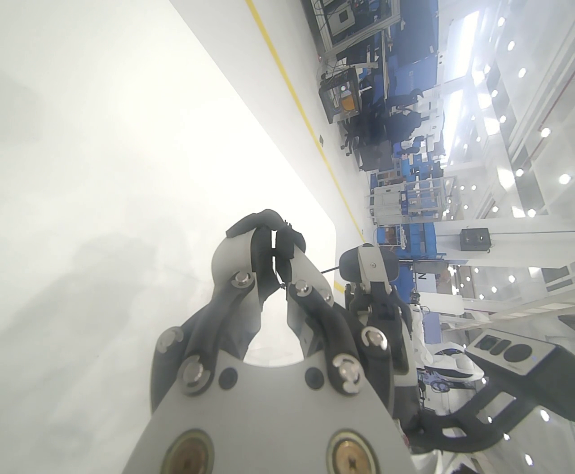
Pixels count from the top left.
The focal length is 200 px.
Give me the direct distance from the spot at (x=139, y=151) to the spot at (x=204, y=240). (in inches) approx. 4.6 in
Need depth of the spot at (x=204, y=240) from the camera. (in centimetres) approx. 25.8 cm
